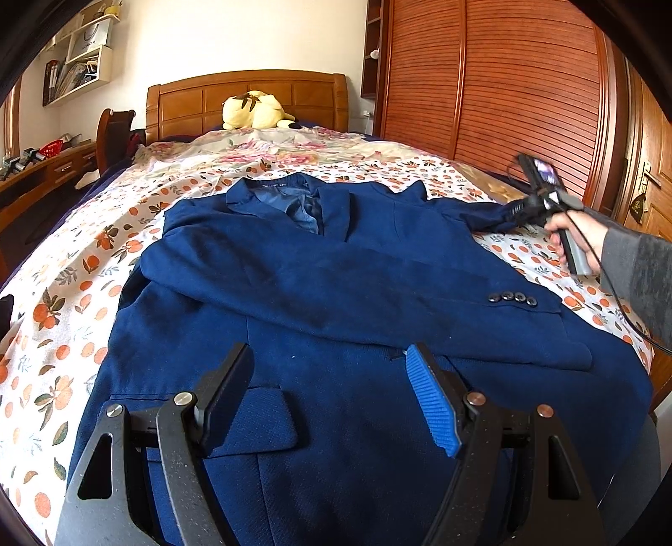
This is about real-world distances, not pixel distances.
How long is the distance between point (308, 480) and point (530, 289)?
265 mm

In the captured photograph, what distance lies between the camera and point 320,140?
1184 mm

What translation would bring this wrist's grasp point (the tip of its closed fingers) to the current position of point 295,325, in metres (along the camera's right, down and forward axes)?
(-0.023, -0.004, 0.050)

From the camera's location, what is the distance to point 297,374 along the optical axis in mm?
145

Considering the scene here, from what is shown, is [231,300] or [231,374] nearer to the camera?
[231,374]

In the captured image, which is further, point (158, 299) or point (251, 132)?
point (251, 132)

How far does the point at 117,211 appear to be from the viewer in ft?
1.350

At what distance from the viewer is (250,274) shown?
9.12 inches

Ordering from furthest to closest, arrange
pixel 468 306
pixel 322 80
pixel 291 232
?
pixel 322 80
pixel 291 232
pixel 468 306

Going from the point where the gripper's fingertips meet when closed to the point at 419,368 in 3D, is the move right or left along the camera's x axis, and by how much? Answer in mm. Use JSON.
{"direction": "right", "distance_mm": 37}

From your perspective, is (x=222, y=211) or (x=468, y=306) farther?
(x=222, y=211)

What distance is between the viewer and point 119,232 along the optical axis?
11.84 inches

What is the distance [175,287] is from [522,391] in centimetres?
27.7

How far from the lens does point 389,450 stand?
111 mm

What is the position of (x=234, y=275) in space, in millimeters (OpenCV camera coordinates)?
(-85, -5, 223)

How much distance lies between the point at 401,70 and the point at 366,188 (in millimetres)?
1259

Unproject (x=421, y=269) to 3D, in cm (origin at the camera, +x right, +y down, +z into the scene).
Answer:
(9.6, -1.3, 25.9)

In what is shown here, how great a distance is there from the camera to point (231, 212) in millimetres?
383

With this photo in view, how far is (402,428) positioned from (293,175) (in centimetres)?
49.2

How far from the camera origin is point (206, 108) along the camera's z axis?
1.232 metres

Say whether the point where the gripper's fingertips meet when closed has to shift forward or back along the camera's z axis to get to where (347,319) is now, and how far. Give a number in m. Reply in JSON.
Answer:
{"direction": "forward", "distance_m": 0.058}

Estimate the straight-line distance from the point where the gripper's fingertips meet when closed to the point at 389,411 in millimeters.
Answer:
52

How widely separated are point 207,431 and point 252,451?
0.177 ft

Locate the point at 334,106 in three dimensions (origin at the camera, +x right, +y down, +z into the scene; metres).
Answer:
(0.036, -1.216, 1.501)

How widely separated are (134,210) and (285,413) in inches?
16.89

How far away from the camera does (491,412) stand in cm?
6.2

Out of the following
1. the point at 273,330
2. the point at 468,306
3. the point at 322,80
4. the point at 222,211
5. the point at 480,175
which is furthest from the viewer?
the point at 322,80
